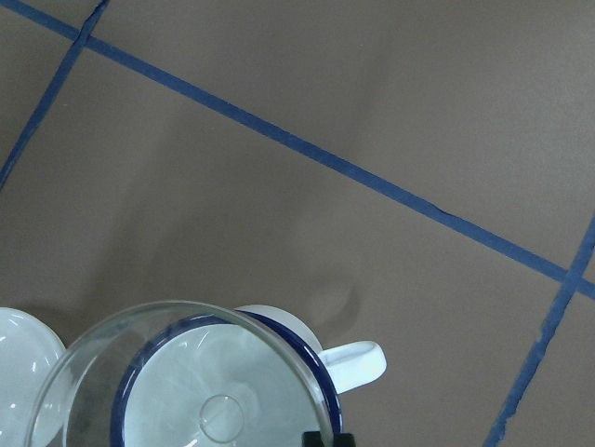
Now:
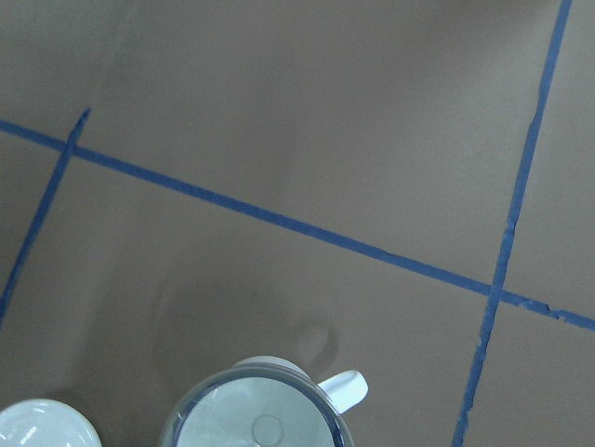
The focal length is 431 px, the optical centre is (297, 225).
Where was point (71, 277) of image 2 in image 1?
[65, 183]
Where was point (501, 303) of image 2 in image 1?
[577, 294]
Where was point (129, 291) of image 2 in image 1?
[127, 209]
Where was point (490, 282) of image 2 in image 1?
[567, 266]
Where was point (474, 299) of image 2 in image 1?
[542, 283]
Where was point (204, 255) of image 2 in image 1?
[217, 180]
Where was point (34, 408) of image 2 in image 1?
[10, 319]
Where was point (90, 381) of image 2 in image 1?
[72, 302]
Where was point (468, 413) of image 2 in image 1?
[507, 419]
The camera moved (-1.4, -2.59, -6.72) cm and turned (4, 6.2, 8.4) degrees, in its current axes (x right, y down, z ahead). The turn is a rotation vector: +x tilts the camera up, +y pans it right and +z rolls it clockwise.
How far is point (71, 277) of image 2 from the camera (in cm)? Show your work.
Match in image 1: (65, 183)
Lens distortion: small
Without the rotation = (65, 183) rotated by (-4, -6.2, -8.4) degrees = (0, 251)
Disparity in x = 0 - 71 = -71 px
Pixels from centre = 0 - 297 = -297 px
Depth = (focal length * move right - pixels from centre * move ahead) / disparity = (431 * (-1.4) - (-297) * (-6.72)) / (-71) = (-603.4 - 1995.84) / (-71) = -2599.24 / (-71) = 36.6 cm
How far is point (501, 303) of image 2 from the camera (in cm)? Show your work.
Match in image 1: (577, 294)
Lens distortion: small
Without the rotation = (577, 294) rotated by (-4, -6.2, -8.4) degrees = (526, 283)
Disparity in x = 526 - 501 = 25 px
Pixels from centre = 526 - 297 = 229 px
Depth = (focal length * move right - pixels from centre * move ahead) / disparity = (431 * (-1.4) - 229 * (-6.72)) / 25 = (-603.4 - (-1538.88)) / 25 = 935.48 / 25 = 37.4 cm
